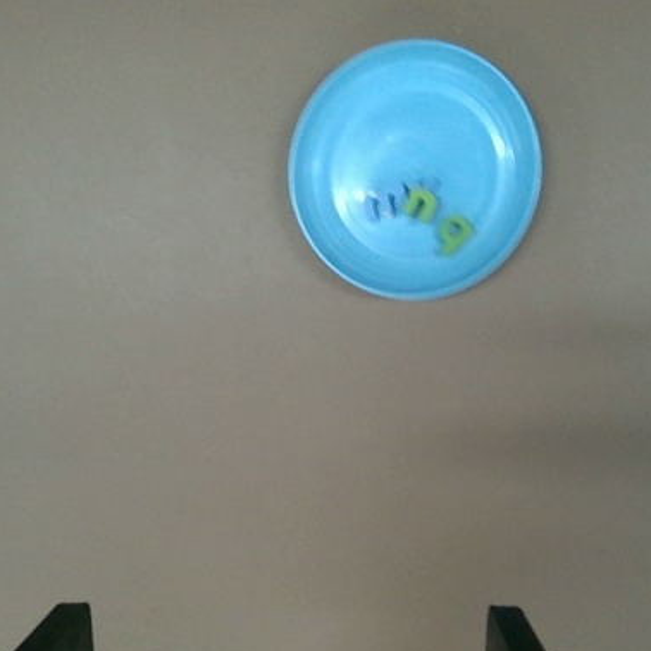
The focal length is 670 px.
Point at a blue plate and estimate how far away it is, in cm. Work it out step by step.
Pixel: (415, 167)
Endpoints: (415, 40), (415, 298)
Apparent size = 298 - 40 = 258 px
Physical size ≈ 20.1 cm
Depth = focal length · physical size / apparent size = 670 · 20.1 / 258 = 52.2 cm
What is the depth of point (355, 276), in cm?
55.8
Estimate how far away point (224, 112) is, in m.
0.559
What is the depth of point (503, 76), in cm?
51.2
